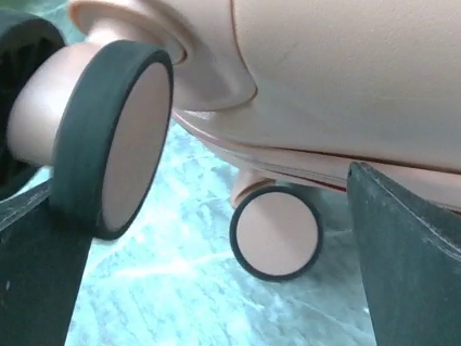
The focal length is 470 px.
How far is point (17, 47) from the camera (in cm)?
13.2
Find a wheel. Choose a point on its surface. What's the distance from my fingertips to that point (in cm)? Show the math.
Where the fingertips would meet: pixel (222, 172), depth: about 14.9 cm
Wheel: pixel (274, 226), depth: about 27.3 cm
Ahead = object depth - fingertip depth = 27.3 - 14.9 = 12.4 cm
Right of the fingertips: about 2.6 cm
Down from the fingertips: about 4.7 cm
Distance = sqrt(ahead^2 + right^2 + down^2) = sqrt(12.4^2 + 2.6^2 + 4.7^2) = 13.5 cm
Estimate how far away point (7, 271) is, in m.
0.089
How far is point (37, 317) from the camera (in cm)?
10.2
